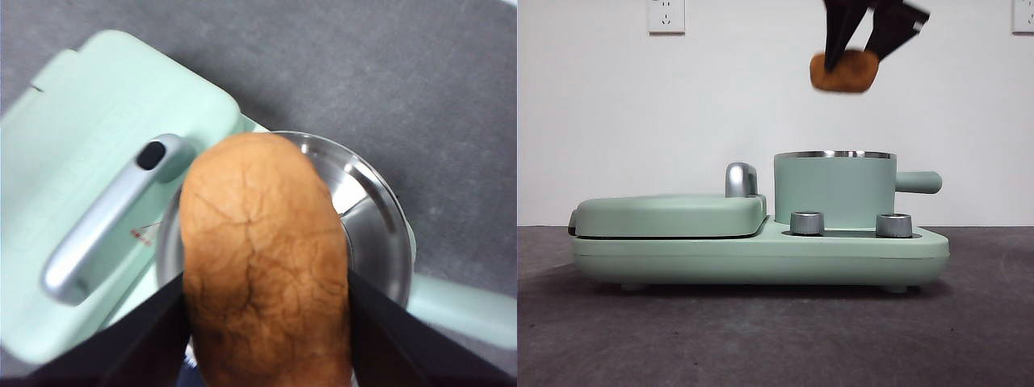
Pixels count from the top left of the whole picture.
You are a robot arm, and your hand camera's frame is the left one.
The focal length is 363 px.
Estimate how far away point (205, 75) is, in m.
0.422
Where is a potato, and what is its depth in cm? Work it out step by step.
Location: (262, 258)
Endpoints: (184, 263), (347, 257)
Apparent size = √((347 − 184)² + (263 − 257)²) = 163 px
Actual size ≈ 4.7 cm
Depth = focal length × actual size ÷ apparent size = 363 × 4.7 ÷ 163 = 10.5 cm
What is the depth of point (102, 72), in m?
0.323
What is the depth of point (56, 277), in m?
0.238
